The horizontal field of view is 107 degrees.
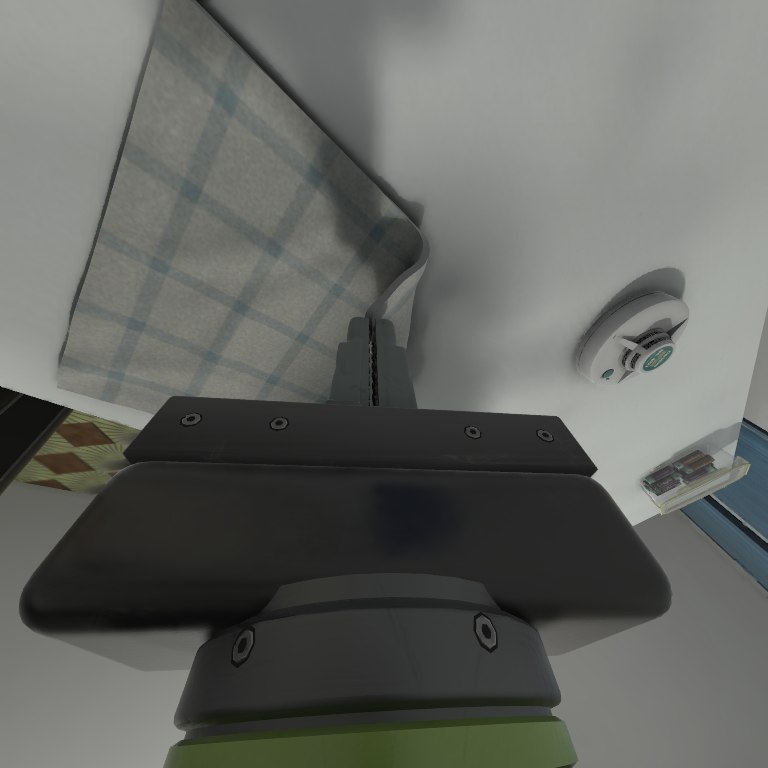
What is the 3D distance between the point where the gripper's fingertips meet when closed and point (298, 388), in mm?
99

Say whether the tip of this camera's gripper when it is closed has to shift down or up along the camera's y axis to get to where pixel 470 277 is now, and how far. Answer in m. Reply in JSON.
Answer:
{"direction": "up", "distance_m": 0.050}

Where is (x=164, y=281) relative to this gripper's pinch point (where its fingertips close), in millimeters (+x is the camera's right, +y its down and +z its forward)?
(-119, -30, 0)

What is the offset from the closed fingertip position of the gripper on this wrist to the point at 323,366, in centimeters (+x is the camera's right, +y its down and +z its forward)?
(-4.0, 1.5, 6.2)

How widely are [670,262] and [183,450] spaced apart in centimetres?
36.6

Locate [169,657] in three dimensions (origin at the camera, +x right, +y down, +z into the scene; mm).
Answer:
(-42, 53, 54)

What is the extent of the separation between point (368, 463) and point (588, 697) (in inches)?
127.43

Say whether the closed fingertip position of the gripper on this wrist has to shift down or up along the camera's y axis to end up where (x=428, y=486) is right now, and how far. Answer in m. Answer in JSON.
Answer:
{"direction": "down", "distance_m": 0.051}

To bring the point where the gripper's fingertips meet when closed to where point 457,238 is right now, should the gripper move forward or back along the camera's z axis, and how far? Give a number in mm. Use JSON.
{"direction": "forward", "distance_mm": 28}

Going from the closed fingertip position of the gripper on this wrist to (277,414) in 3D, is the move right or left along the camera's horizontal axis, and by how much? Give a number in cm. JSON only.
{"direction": "left", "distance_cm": 2.0}

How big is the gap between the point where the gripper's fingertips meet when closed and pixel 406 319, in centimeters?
4.1

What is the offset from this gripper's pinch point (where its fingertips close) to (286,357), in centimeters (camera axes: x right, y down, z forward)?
(-6.5, 0.9, 4.9)

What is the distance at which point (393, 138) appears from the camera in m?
0.148

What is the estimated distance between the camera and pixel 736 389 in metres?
0.428

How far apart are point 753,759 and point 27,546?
378.1 cm

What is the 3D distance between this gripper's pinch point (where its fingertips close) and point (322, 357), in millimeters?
70

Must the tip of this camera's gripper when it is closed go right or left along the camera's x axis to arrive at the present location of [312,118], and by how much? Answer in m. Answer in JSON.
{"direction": "left", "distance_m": 0.027}

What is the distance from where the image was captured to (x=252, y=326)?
0.189 meters

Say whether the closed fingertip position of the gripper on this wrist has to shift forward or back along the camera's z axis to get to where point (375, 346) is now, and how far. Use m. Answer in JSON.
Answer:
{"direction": "back", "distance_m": 0.026}

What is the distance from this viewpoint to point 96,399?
0.200m
